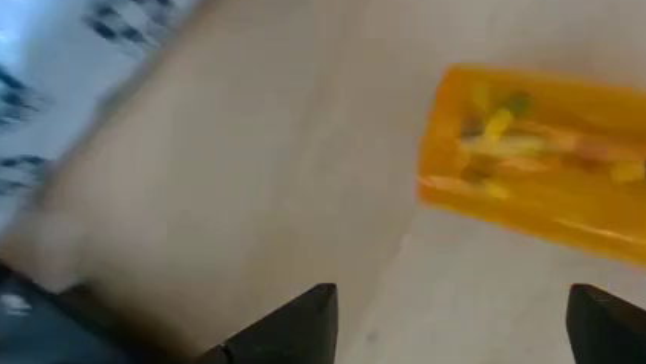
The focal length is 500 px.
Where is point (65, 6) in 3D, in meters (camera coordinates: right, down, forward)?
(-0.063, -0.043, 0.135)

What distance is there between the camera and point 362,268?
17.1 centimetres

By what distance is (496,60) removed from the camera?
0.463ft

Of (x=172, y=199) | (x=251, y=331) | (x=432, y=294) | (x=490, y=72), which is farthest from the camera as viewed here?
(x=172, y=199)

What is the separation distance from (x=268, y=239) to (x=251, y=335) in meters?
0.103

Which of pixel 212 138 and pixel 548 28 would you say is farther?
pixel 212 138

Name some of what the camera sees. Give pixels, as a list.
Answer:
- orange pill bottle [570, 170]

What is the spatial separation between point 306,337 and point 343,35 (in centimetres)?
10.3

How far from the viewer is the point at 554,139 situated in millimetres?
117

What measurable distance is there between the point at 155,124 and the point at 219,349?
0.129 meters

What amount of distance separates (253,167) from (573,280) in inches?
4.45

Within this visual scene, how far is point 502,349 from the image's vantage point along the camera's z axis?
158mm

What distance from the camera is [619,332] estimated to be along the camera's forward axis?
0.243 ft

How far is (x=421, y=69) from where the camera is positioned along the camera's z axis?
15.0 centimetres

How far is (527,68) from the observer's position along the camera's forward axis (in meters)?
0.138

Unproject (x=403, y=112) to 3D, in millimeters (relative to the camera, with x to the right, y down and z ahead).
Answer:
(25, -22, 154)

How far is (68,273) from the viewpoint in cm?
22.1

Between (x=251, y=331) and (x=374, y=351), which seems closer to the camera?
(x=251, y=331)
